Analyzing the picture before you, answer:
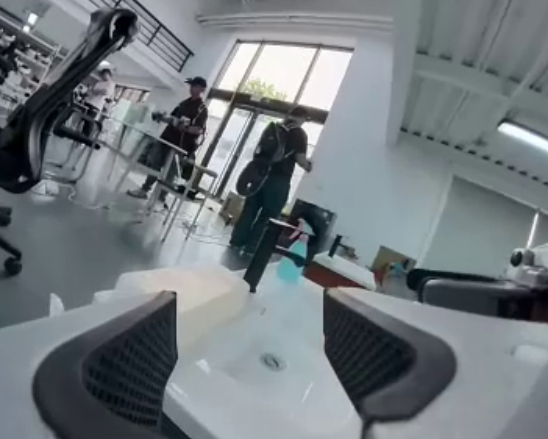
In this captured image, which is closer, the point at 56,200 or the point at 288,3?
the point at 56,200

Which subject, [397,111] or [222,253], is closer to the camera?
[222,253]

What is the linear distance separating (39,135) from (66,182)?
5.265 feet

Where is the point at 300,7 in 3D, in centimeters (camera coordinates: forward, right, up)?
(420.9, 72.9, 493.3)

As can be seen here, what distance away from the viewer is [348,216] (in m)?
4.040

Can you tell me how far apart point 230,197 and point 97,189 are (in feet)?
7.976

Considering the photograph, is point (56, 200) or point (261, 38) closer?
point (56, 200)

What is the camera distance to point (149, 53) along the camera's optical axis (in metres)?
4.565

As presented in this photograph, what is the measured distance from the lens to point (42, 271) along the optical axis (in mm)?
772

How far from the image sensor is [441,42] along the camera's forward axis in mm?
1616

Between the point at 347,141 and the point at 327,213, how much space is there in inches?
61.50

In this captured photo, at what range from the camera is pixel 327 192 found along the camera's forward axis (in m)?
4.182

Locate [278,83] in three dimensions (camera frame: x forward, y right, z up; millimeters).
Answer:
(5011, 150, 3203)

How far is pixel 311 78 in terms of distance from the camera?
471.9 centimetres

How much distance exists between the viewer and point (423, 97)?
258.3 centimetres

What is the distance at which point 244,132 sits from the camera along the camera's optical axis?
17.055 ft

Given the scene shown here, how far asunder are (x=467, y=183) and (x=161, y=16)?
7889 mm

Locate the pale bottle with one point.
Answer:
(188,286)
